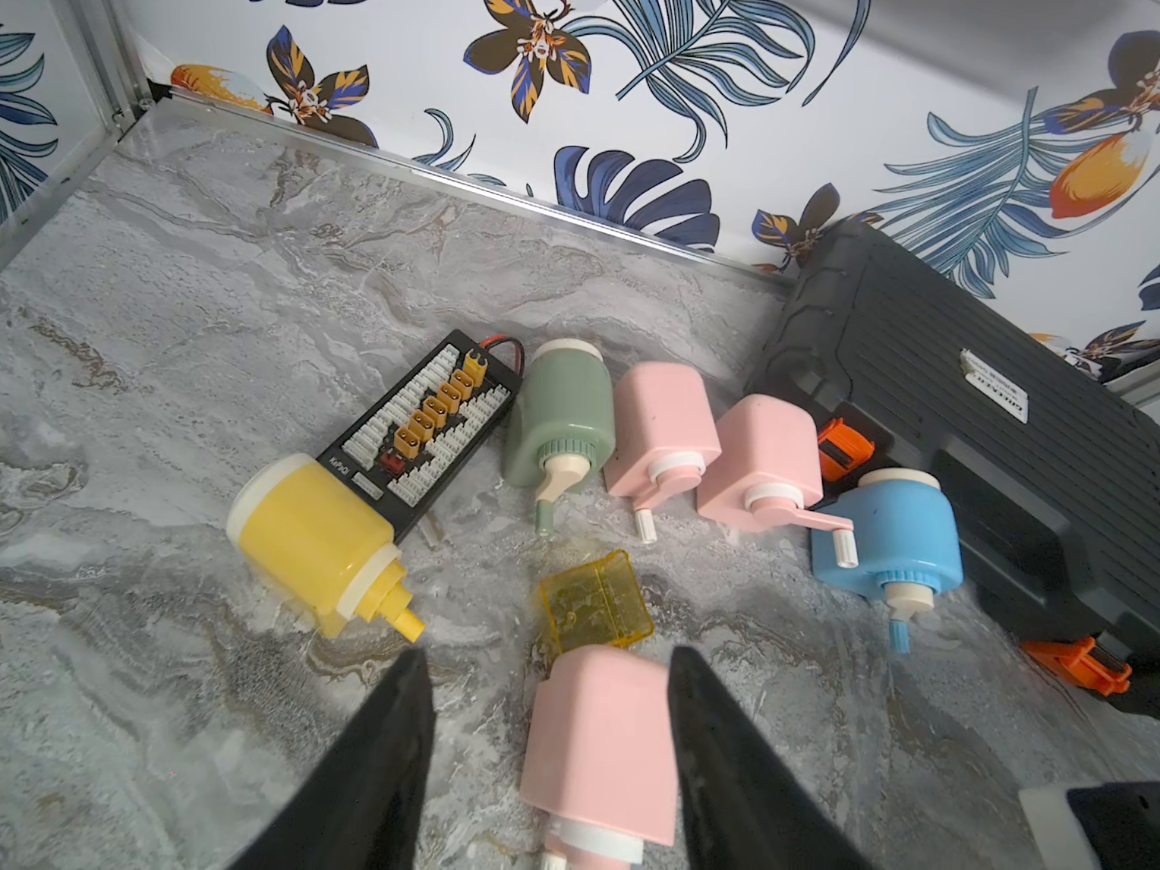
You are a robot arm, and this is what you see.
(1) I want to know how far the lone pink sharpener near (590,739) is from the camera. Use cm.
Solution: 21.7 cm
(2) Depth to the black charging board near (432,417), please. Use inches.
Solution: 13.2 in
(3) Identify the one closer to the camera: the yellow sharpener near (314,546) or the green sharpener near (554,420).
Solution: the yellow sharpener
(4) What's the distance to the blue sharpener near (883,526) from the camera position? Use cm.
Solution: 33.3 cm
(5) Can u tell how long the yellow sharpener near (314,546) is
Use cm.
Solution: 11.4 cm
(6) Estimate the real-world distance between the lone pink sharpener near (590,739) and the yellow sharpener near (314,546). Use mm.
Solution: 141 mm
